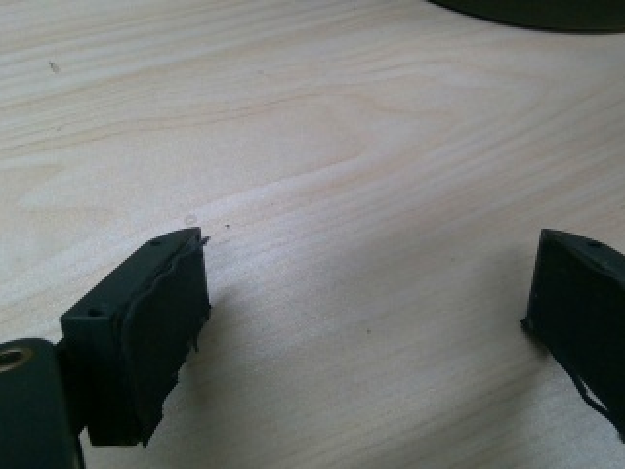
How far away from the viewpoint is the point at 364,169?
0.124m

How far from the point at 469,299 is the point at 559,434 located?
3.5 cm

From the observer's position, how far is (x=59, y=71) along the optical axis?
0.488ft

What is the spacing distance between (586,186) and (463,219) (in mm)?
39

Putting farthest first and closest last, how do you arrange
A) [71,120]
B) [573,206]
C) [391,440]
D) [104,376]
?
1. [71,120]
2. [573,206]
3. [391,440]
4. [104,376]

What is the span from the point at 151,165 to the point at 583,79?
144mm

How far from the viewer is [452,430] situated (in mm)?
91

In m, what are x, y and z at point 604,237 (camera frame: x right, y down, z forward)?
(0.080, 0.001, 0.111)

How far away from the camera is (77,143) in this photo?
133 mm

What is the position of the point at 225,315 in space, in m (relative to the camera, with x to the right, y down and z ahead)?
(-0.021, 0.020, 0.105)

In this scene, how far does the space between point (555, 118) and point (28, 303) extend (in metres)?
0.160

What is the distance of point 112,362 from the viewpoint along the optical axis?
2.43 inches

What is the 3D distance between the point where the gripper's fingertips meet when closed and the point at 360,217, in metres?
0.013

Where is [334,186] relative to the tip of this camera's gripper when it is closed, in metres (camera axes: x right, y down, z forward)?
(-0.009, -0.021, 0.009)

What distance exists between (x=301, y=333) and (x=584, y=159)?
99mm

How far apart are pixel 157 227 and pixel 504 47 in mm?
132

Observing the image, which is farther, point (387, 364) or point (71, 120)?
point (71, 120)

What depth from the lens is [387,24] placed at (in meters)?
0.155

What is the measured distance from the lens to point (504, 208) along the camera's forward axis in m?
0.116

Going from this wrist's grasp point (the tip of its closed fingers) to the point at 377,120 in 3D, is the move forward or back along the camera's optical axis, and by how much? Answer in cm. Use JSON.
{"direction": "forward", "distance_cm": 2.0}

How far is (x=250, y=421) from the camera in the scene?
3.69 inches

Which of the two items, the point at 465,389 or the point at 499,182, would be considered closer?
the point at 465,389

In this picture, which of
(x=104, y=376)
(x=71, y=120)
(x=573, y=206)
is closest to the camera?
(x=104, y=376)

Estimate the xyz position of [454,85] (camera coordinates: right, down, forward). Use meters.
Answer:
(0.048, -0.050, 0.140)

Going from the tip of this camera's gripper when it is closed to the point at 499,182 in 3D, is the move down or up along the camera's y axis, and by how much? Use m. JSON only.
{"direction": "up", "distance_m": 0.023}

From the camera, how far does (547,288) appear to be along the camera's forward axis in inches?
3.27
